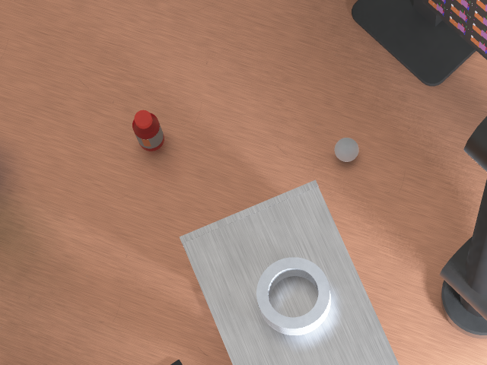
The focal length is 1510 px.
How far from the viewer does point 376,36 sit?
2.733m

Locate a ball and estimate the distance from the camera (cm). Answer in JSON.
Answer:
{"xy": [346, 149], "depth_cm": 263.8}

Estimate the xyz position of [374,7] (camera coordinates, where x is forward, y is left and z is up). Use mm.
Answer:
(2751, -237, 319)

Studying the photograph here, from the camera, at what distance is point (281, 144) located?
269.5 centimetres

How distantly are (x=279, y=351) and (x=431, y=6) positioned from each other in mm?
712

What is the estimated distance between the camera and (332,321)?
2.303 m

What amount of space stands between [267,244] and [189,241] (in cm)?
12.3

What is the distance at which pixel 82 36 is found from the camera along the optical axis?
279.1 centimetres

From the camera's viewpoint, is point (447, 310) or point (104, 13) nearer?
point (447, 310)

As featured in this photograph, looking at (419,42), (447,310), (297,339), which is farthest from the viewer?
(419,42)

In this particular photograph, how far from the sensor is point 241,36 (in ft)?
9.072

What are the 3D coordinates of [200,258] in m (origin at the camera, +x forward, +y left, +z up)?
(2.350, 0.067, -0.119)

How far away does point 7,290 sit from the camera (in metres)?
2.653

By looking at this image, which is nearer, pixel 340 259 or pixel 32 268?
pixel 340 259

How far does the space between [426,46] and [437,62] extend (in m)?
0.037

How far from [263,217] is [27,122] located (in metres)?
0.596

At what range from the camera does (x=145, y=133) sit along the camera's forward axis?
2.633 meters

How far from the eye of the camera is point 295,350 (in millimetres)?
2294
